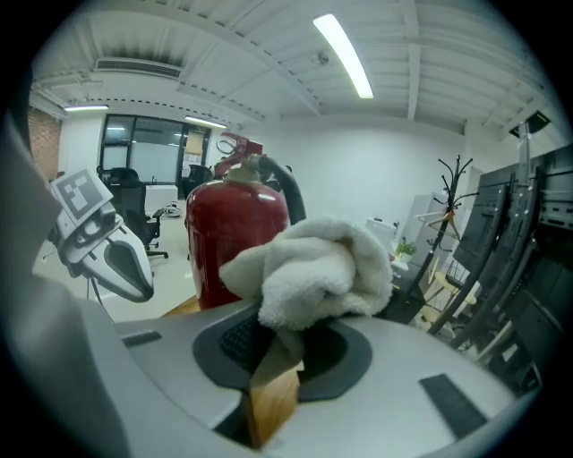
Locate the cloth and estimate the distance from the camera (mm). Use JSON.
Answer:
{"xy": [313, 267], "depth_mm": 71}

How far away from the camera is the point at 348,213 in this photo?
7.035ft

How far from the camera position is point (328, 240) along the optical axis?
3.20 inches

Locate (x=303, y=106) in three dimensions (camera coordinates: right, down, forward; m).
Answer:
(0.384, -2.594, 2.327)

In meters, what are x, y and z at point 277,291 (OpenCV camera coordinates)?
(-0.005, 0.036, 0.071)

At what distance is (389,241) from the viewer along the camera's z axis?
109.4cm

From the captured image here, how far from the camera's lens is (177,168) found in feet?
11.508

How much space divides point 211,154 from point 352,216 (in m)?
4.619

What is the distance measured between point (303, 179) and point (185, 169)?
3.962 metres

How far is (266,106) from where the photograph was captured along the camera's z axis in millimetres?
2614

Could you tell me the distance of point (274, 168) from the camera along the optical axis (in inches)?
4.70

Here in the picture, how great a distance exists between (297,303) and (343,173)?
2464mm

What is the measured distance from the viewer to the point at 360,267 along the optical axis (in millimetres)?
75

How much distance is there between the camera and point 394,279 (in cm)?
119.2

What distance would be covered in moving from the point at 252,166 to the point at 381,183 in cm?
228.4

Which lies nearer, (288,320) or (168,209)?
(288,320)

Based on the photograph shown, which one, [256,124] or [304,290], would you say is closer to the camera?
[304,290]

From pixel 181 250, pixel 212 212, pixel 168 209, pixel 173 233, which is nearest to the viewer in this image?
pixel 212 212
